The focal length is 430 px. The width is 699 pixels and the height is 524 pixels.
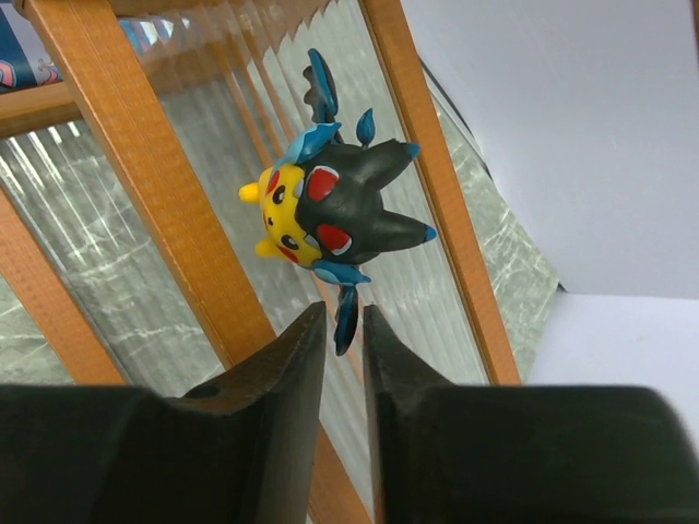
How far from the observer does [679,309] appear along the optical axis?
1.754 feet

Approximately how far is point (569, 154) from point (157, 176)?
43.9 cm

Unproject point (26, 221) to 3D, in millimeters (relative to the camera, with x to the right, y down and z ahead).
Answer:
(-183, -21, 234)

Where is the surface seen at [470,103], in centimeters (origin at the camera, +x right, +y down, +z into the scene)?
(12.4, -17.4, 47.4)

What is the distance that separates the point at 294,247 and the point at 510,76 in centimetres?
38.8

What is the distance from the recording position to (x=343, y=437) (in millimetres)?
180

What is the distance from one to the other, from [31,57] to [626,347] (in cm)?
65.4

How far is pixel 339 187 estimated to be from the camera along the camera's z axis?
11.1 cm

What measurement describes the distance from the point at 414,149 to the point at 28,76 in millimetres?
230

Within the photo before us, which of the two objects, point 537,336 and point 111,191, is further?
point 537,336

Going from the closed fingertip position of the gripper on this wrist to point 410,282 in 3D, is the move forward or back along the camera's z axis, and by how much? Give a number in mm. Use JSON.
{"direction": "forward", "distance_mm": 62}

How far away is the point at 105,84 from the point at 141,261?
0.560ft

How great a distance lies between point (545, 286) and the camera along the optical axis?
59.7cm

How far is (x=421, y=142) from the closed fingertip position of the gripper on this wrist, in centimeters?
9.9

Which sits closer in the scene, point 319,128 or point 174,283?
point 319,128

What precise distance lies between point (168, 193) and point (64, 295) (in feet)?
0.462

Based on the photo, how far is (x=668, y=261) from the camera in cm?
50.0

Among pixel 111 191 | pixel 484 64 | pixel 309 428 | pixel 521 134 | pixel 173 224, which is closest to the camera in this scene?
pixel 309 428

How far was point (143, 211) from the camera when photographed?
13.1 centimetres

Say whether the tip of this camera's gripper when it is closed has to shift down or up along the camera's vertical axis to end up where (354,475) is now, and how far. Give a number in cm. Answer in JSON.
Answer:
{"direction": "down", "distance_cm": 7.3}

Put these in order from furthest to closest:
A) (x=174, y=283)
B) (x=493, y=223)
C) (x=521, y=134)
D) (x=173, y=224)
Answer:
(x=493, y=223)
(x=521, y=134)
(x=174, y=283)
(x=173, y=224)

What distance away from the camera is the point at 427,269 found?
0.717ft

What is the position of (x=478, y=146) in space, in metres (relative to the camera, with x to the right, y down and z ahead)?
(0.145, -0.136, 0.515)

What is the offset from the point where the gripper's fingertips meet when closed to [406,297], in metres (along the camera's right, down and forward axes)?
(0.029, 0.000, 0.061)

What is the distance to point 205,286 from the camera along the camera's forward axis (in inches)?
5.53

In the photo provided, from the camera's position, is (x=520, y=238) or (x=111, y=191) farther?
(x=520, y=238)

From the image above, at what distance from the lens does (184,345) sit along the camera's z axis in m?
0.288
